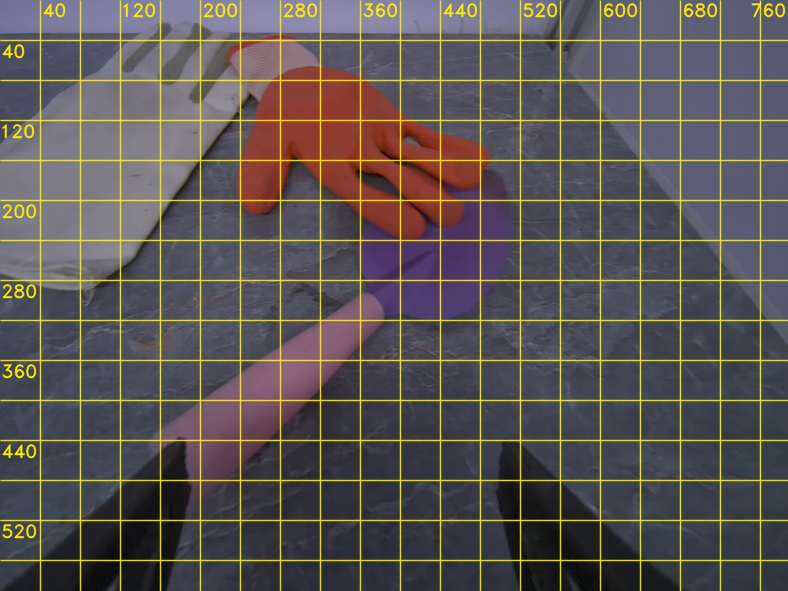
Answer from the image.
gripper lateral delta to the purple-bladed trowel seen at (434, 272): Right 1.9 inches
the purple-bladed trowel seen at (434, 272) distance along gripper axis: 3.8 inches
